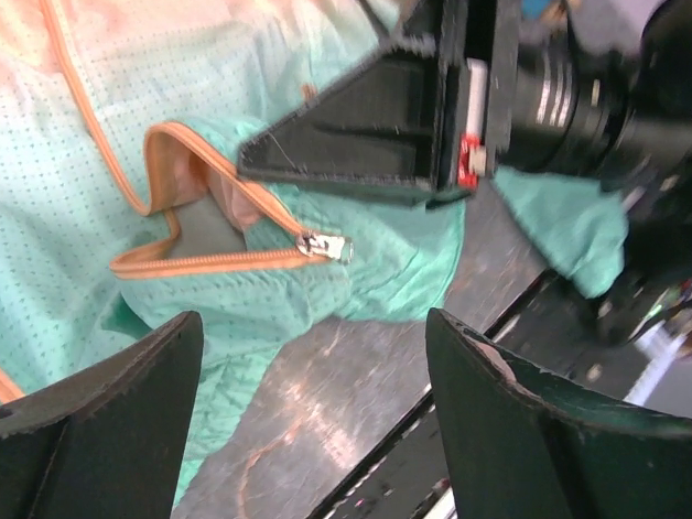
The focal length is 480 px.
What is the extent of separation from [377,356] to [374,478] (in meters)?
0.08

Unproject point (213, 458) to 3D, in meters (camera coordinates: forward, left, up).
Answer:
(0.278, 0.080, -0.119)

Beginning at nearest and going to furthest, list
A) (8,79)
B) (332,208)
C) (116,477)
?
(116,477)
(332,208)
(8,79)

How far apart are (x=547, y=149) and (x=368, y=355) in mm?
183

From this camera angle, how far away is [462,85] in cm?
18.4

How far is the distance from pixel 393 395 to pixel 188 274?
19.3cm

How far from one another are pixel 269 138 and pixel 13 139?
0.644 ft

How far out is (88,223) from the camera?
29.0cm

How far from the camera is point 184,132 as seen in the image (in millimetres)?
202

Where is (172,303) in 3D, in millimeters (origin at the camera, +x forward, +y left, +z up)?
(196, 73, -19)

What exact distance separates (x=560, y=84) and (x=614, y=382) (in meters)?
0.30

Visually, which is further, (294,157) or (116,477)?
(294,157)

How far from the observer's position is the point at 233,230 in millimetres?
319

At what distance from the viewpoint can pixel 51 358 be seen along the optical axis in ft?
0.75

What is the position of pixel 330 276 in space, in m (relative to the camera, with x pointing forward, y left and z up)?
(0.202, 0.007, -0.007)

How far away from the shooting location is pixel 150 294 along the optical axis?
0.639 ft

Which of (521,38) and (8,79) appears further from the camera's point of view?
(8,79)

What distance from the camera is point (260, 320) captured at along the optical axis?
19.9cm

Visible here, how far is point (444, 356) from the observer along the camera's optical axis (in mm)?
126

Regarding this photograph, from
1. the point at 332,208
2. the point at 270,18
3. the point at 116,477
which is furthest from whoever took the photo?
the point at 270,18

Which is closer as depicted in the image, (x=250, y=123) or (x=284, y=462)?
(x=250, y=123)

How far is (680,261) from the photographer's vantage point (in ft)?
1.30

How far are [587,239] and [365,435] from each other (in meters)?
0.23
